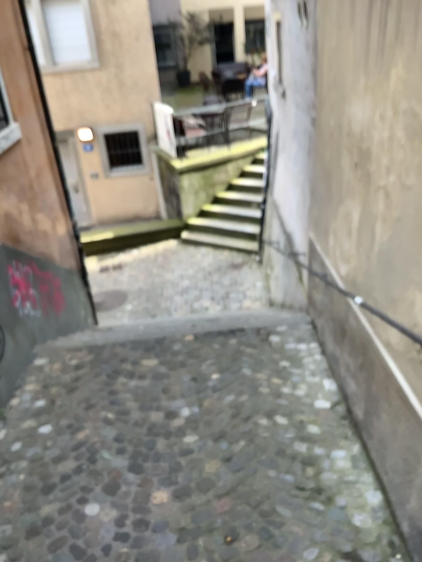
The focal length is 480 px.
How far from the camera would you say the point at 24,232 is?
4211mm

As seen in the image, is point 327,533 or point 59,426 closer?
point 327,533

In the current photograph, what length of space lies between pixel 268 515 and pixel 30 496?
52.8 inches

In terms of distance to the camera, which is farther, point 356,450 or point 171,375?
point 171,375

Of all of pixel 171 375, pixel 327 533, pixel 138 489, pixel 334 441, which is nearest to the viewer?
pixel 327 533

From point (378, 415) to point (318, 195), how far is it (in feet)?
5.67

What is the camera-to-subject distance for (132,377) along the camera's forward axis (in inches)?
142

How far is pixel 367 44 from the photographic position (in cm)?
224

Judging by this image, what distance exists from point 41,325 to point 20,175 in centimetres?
139

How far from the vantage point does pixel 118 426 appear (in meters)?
3.15

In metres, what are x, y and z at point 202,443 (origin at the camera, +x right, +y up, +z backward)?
(-0.05, -1.04, -2.95)

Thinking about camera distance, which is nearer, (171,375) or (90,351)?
(171,375)

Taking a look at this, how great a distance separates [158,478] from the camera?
9.01 feet

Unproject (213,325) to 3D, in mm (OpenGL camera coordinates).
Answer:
(28, -437, -4172)

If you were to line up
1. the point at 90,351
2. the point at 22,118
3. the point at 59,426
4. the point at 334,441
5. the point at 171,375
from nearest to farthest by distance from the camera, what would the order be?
the point at 334,441, the point at 59,426, the point at 171,375, the point at 90,351, the point at 22,118

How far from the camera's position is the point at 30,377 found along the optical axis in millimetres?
3717

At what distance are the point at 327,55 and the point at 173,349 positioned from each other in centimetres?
241

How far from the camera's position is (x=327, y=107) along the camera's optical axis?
3.08 metres

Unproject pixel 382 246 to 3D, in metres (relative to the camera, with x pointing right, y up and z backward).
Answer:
(0.84, 0.14, -2.33)

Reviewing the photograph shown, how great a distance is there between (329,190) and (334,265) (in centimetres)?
50

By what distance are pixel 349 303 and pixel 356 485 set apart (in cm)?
102

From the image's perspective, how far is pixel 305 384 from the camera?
11.0ft

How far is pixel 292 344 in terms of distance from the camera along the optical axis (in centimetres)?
383
